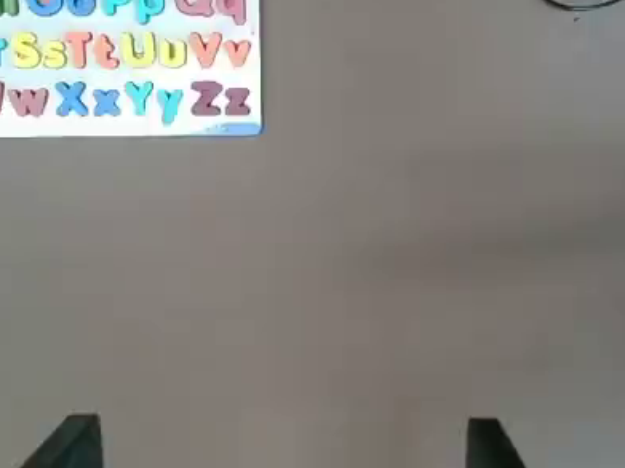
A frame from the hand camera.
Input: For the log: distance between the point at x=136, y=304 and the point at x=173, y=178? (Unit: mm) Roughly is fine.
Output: 136 mm.
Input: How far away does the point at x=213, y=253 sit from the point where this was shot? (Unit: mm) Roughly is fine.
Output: 624 mm.
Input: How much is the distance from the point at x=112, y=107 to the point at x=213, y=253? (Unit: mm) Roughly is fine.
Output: 170 mm.
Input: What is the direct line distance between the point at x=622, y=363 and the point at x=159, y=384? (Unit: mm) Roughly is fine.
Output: 488 mm.
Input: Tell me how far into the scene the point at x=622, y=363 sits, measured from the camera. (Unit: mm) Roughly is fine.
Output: 649 mm.
